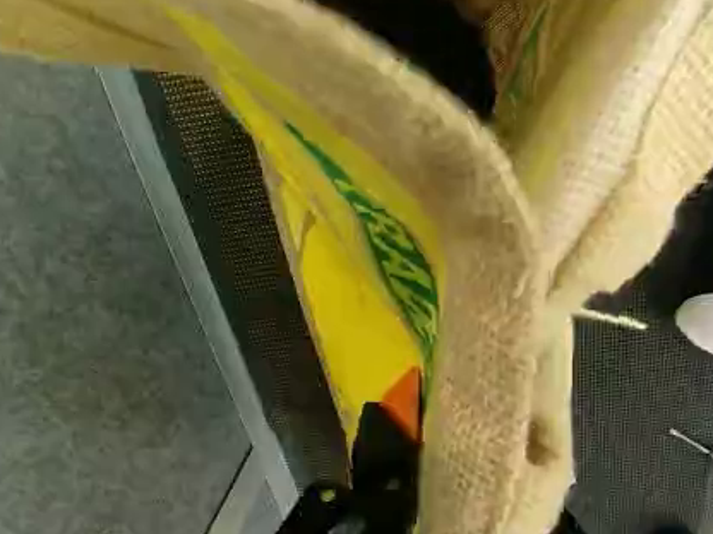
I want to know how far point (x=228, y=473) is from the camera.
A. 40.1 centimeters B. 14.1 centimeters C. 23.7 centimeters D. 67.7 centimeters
A
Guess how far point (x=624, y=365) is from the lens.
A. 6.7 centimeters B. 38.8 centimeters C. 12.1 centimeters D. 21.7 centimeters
B
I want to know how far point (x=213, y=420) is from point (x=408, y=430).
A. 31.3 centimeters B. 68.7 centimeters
A
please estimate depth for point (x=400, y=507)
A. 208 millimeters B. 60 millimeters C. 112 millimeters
C
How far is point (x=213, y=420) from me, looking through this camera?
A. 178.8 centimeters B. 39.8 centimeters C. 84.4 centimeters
B
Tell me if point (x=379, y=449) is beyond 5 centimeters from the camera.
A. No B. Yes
B
